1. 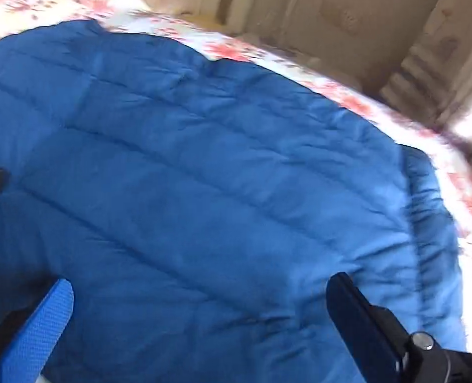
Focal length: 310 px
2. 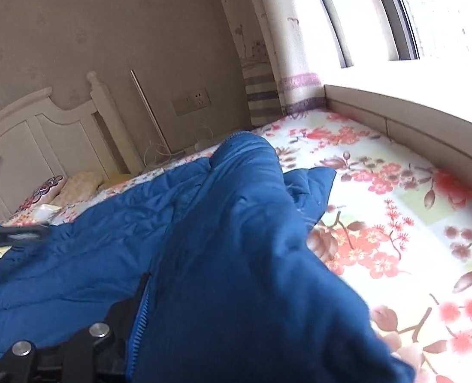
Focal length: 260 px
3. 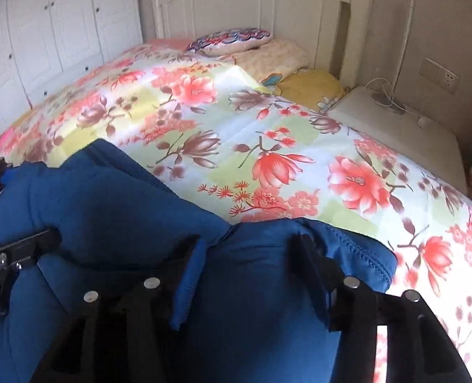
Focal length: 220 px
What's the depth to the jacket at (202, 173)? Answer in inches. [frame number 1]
6.6 inches.
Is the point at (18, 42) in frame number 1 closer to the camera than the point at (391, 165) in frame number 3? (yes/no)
Yes.
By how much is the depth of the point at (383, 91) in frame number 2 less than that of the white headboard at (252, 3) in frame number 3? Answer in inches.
18.3 inches.
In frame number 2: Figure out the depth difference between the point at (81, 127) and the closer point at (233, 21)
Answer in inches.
12.9 inches.
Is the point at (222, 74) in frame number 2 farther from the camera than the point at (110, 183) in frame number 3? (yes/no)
Yes.
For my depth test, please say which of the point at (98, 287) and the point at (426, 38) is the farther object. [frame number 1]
The point at (426, 38).
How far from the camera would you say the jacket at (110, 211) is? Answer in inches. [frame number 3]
5.3 inches.
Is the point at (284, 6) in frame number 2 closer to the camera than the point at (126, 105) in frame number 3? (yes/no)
No.
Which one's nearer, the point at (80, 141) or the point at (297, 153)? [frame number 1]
The point at (80, 141).
